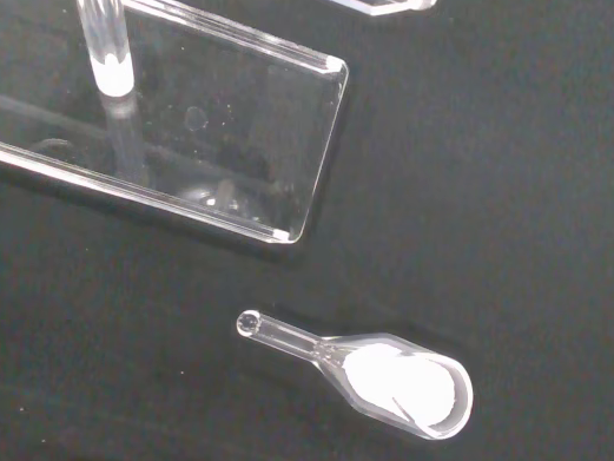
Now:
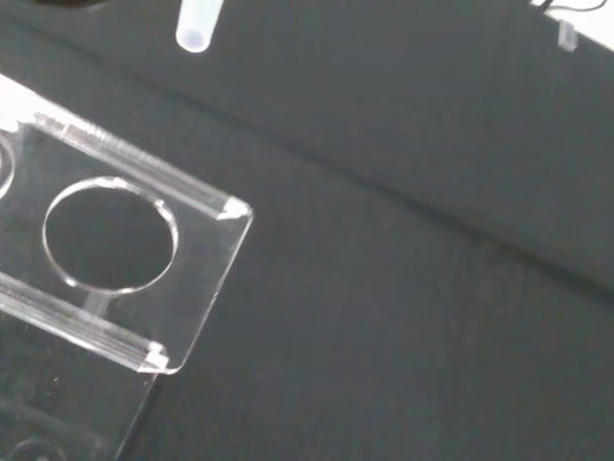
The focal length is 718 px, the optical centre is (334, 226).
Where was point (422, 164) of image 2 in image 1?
out of view
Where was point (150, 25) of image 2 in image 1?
out of view
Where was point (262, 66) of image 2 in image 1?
out of view
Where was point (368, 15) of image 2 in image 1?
out of view
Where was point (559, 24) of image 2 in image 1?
out of view
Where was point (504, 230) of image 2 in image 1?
out of view
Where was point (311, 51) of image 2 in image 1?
out of view
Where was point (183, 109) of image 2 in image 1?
out of view
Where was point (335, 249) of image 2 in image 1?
out of view
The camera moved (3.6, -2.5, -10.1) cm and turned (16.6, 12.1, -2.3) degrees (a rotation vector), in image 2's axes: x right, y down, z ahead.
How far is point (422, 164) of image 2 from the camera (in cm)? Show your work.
Same point in image 1: out of view, so can't triangulate
Depth by eye ~ 61.8 cm
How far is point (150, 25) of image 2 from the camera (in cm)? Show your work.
Same point in image 1: out of view, so can't triangulate
Depth by eye ~ 56.9 cm
